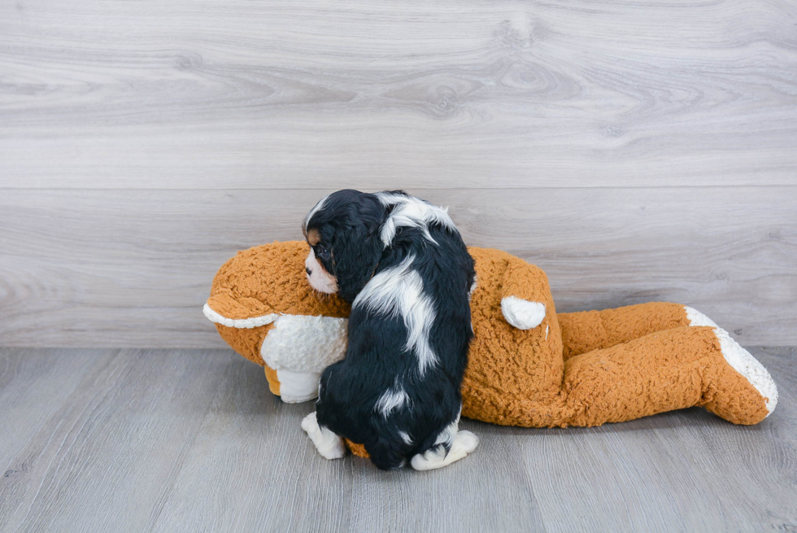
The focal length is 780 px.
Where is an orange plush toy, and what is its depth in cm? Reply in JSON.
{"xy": [505, 347], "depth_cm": 76.0}
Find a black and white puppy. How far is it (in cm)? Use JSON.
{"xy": [392, 329], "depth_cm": 67.7}
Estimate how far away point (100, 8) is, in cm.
84.3
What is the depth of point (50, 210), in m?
0.906
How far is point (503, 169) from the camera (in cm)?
87.8
